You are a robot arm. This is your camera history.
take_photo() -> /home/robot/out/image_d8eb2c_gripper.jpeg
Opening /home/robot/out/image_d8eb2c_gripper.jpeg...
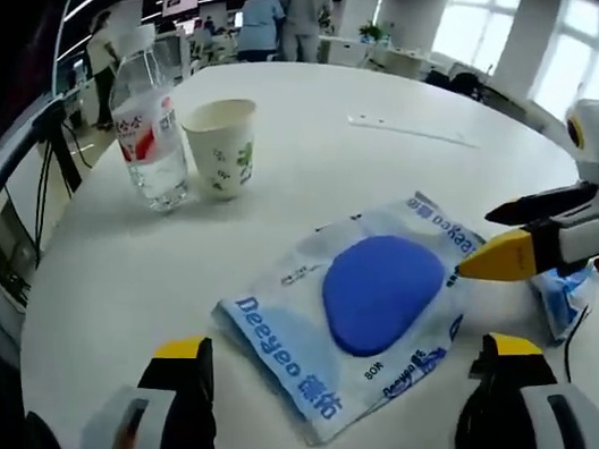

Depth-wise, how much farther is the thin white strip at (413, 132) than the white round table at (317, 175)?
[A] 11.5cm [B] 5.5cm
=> A
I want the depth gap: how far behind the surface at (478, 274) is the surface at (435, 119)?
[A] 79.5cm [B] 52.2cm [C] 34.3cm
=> C
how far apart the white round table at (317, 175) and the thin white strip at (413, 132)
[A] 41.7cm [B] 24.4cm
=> B
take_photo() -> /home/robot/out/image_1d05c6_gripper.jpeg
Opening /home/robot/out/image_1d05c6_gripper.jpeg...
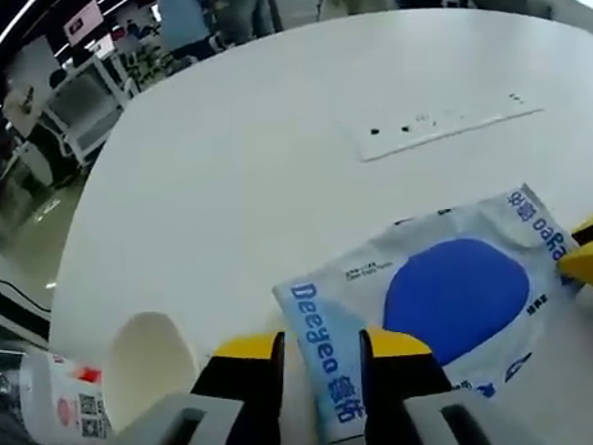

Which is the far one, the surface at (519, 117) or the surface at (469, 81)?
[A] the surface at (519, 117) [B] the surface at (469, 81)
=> B
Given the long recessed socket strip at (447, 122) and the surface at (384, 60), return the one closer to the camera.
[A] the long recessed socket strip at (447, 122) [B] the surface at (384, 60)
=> A
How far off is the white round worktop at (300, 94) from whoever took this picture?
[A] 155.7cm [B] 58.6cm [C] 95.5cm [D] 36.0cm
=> D
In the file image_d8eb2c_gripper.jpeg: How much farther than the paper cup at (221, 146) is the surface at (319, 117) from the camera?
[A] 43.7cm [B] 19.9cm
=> B
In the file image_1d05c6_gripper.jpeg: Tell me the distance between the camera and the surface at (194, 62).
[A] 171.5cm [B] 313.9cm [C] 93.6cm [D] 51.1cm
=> A
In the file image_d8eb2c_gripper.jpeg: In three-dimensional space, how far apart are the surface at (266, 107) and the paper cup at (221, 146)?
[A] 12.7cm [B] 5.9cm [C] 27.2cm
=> C
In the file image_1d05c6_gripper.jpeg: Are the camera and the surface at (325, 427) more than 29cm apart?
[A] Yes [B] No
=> B
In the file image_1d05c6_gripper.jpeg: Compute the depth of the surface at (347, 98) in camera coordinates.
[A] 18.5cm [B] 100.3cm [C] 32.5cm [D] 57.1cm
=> C
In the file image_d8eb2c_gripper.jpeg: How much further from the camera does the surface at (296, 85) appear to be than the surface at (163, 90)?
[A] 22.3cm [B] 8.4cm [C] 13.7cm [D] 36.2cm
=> D
